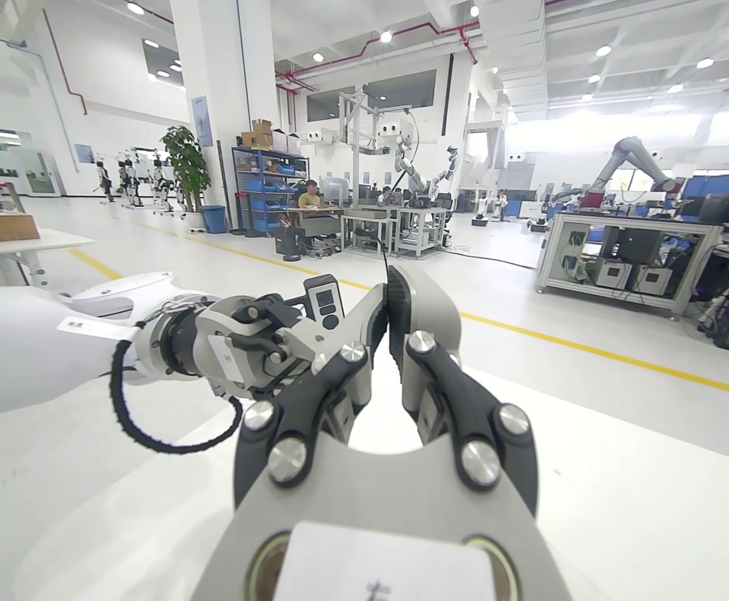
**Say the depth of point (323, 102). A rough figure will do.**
22ft

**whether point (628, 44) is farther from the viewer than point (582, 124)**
no

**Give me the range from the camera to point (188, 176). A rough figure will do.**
15ft

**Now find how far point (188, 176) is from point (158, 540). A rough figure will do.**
19ft

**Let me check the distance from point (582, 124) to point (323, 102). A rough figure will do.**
21ft

